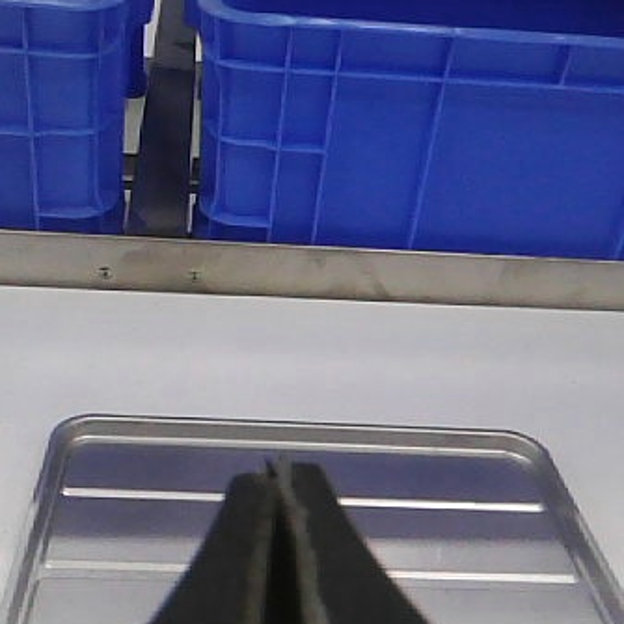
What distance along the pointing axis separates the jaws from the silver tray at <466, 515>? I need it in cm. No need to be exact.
About 25 cm.
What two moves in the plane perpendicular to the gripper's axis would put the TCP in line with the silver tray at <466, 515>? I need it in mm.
You'd move 87 mm to the right and 169 mm down.
